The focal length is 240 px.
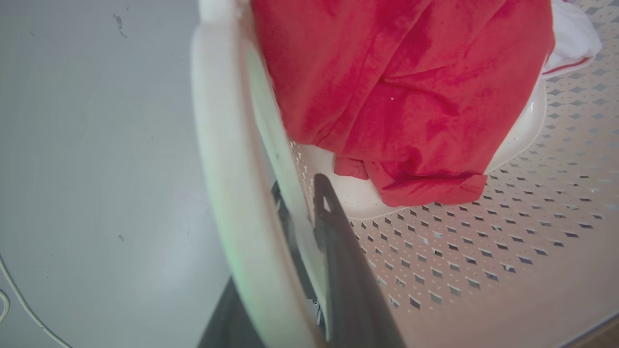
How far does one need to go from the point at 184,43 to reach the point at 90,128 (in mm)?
223

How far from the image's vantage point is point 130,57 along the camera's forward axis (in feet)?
1.29

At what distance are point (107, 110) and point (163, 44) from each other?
15.1cm

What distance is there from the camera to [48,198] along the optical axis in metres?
0.41

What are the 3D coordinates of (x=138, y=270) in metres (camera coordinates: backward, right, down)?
(-0.468, -0.346, 0.212)

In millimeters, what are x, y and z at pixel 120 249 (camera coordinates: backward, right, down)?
(-453, -370, 164)

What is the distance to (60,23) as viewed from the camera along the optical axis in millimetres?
361

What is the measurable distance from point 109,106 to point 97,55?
0.08 m

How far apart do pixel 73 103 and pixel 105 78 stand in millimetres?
71

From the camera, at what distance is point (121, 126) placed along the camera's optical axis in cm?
40.8

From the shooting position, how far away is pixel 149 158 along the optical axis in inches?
16.81

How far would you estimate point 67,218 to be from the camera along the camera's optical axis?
426 mm

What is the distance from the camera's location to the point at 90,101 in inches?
15.42

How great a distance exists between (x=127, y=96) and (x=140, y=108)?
0.03 metres

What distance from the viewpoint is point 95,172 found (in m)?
0.42

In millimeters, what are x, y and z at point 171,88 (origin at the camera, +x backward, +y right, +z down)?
(-414, -242, -137)

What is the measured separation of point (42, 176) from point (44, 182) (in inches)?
0.50

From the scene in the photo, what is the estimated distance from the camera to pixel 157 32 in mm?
394
